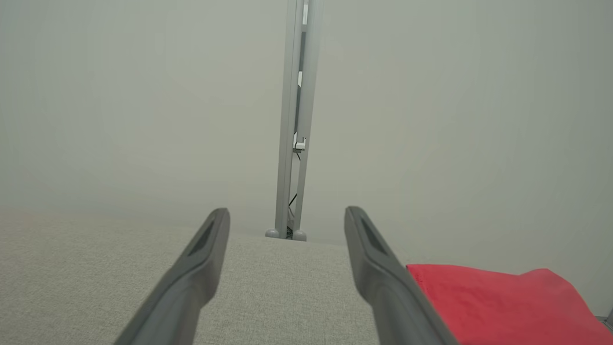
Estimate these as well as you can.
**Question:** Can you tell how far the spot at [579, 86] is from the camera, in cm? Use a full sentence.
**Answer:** The range from the camera to the spot at [579, 86] is 66.8 cm.

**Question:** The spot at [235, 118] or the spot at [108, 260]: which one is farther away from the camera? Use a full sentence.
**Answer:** When the spot at [235, 118] and the spot at [108, 260] are compared by camera distance, the farther is the spot at [235, 118].

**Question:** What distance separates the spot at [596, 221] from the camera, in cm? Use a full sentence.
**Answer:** In camera coordinates, the spot at [596, 221] has a depth of 72.9 cm.

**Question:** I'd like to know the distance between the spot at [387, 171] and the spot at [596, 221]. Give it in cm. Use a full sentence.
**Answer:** The estimated distance from the spot at [596, 221] to the spot at [387, 171] is 53.4 cm.

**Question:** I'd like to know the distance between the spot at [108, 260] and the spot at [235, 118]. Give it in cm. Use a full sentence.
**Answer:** A string stretched from the spot at [108, 260] to the spot at [235, 118] would measure 44.4 cm.

